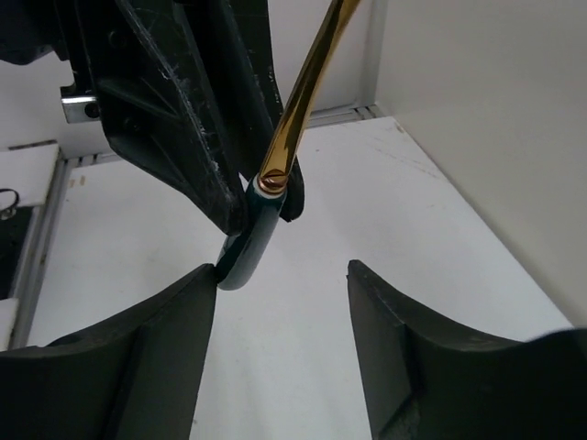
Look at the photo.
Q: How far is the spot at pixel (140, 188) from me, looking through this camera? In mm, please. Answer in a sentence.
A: The distance from the camera to the spot at pixel (140, 188) is 676 mm.
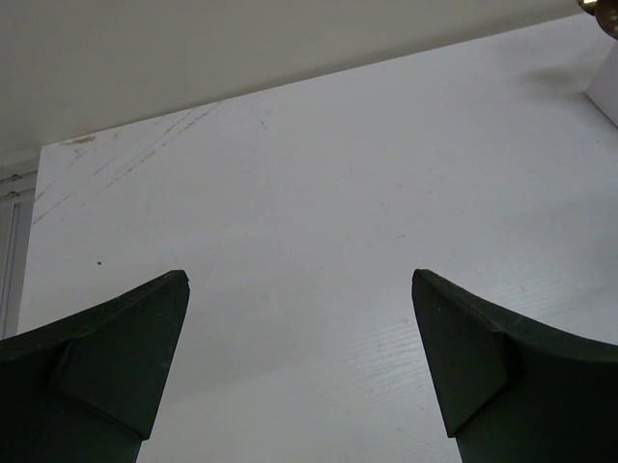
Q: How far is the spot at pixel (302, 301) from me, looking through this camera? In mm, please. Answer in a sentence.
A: The distance from the camera to the spot at pixel (302, 301) is 364 mm.
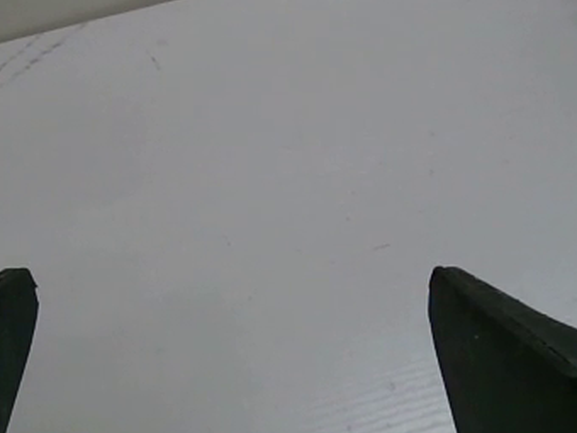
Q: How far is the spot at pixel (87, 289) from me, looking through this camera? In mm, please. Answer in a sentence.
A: The distance from the camera to the spot at pixel (87, 289) is 408 mm.
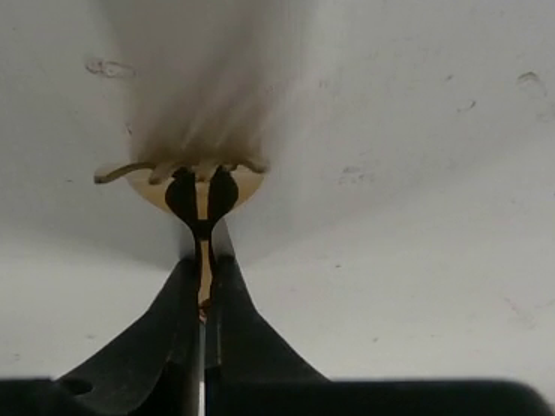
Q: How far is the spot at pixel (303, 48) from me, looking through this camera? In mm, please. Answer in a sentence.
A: The distance from the camera to the spot at pixel (303, 48) is 76 mm.
